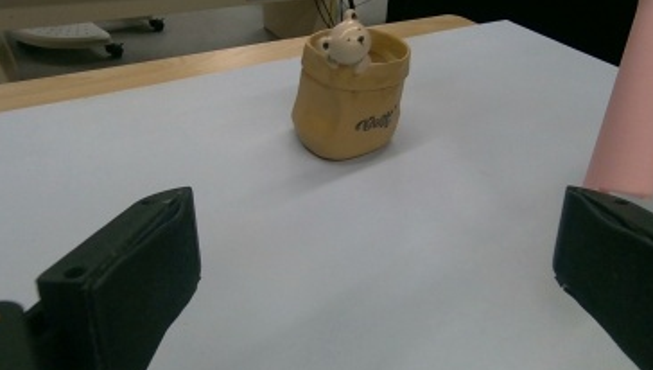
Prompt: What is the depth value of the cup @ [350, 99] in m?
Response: 0.265

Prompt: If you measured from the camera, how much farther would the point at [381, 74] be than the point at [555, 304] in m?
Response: 0.044

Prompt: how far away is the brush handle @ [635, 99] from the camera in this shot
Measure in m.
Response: 0.182

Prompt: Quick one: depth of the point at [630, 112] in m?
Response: 0.182

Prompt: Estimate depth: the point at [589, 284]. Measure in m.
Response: 0.079

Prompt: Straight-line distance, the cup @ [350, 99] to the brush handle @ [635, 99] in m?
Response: 0.158

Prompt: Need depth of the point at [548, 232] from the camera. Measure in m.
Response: 0.260

